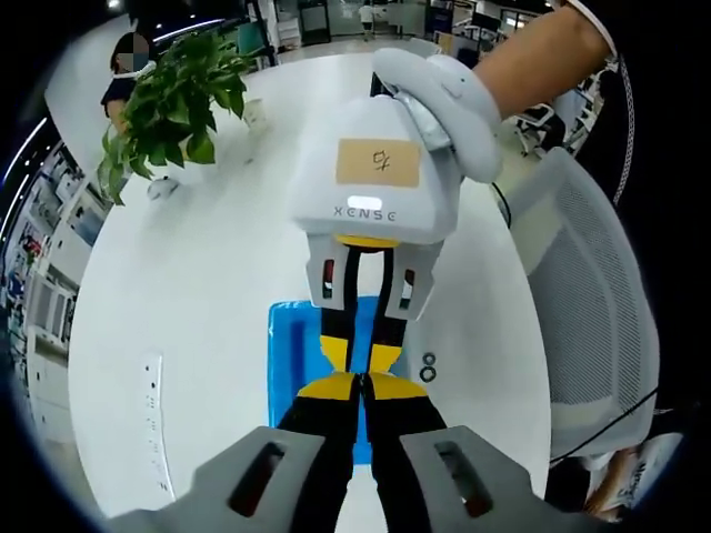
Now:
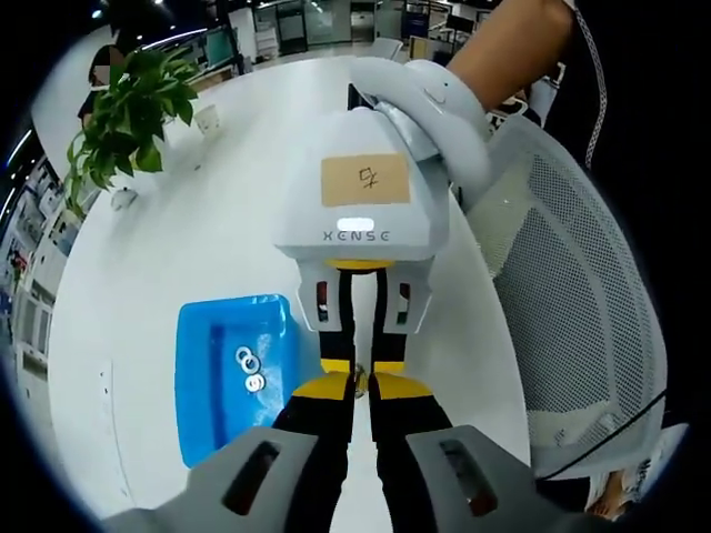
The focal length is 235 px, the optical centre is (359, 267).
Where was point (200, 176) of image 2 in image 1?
[251, 170]
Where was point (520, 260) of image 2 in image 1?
[547, 273]
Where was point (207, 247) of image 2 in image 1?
[273, 244]
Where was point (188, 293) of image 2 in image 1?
[256, 288]
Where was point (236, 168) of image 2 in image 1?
[292, 166]
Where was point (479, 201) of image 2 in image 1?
[518, 218]
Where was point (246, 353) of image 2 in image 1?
hidden
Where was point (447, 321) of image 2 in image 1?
[492, 321]
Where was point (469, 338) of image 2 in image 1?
[507, 335]
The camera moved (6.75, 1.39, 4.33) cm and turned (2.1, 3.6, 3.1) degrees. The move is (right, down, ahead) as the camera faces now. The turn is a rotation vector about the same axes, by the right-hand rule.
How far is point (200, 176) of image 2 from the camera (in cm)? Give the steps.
Same point in image 1: (251, 170)
Lens distortion: too large to triangulate
Estimated depth ~ 38.1 cm
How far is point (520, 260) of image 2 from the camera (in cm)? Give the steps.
Same point in image 1: (547, 273)
Lens distortion: too large to triangulate
Estimated depth ~ 26.8 cm
